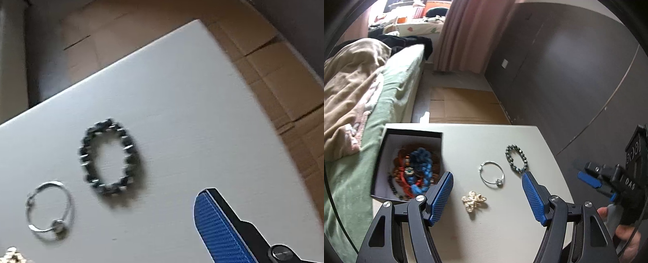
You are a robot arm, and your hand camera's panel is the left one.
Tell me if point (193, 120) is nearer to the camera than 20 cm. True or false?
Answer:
false
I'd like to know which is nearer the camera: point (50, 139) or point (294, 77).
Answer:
point (50, 139)
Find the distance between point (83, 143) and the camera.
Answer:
~26.0 cm
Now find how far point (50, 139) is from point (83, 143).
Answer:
~5.1 cm
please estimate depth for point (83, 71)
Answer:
~98.5 cm
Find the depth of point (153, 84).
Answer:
~27.4 cm
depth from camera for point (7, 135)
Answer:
~30.8 cm
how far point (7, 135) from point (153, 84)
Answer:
~18.5 cm
